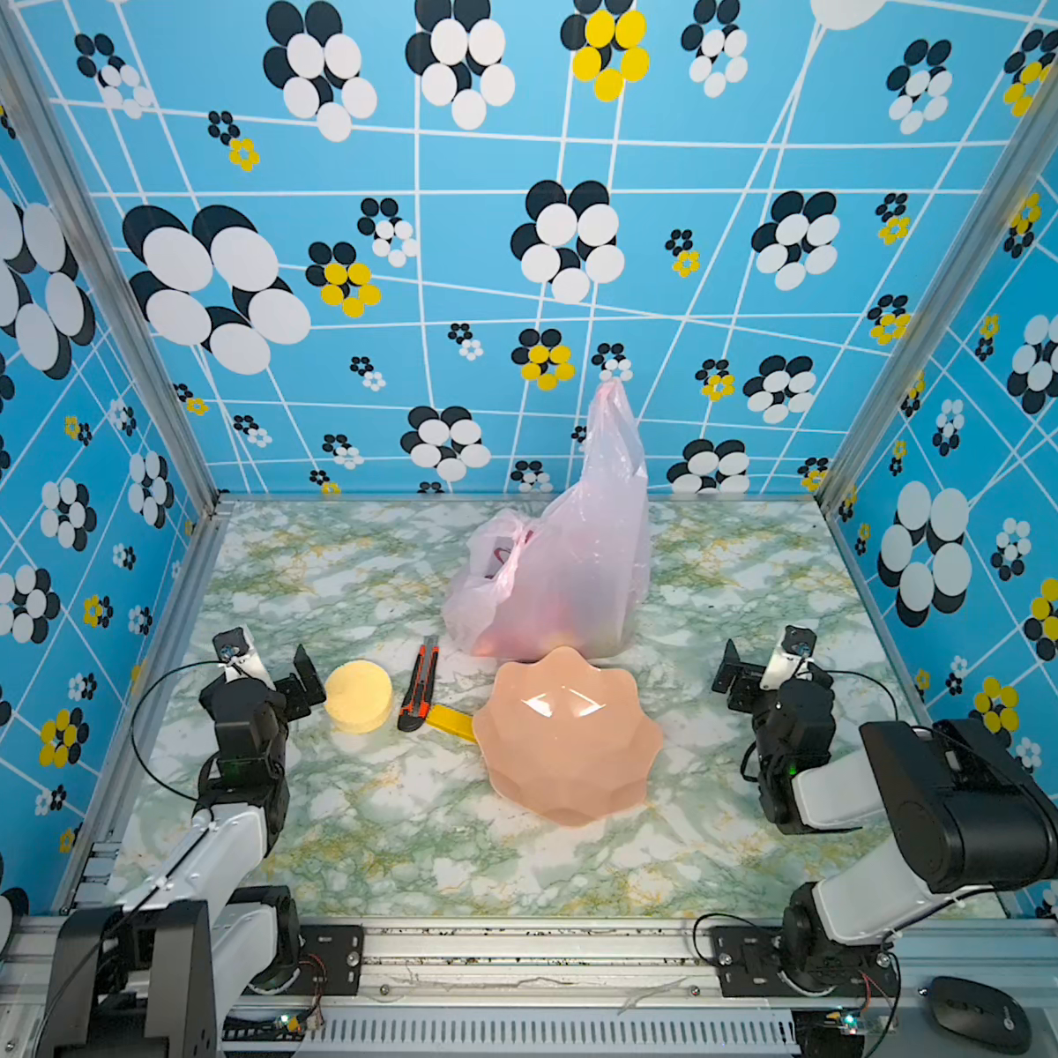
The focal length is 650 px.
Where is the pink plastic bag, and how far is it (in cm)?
(565, 576), 90.1 cm
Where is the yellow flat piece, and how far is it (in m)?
(446, 719), 0.938 m
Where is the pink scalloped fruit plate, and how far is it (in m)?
(563, 737), 0.927 m
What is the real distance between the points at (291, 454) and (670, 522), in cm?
71.0
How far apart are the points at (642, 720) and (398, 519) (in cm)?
56.7
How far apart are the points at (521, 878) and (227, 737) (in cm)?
41.1
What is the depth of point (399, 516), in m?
1.205
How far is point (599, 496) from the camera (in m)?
0.870
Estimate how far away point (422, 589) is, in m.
1.096
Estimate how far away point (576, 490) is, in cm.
86.3
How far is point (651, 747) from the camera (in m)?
0.887
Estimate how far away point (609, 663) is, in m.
1.002
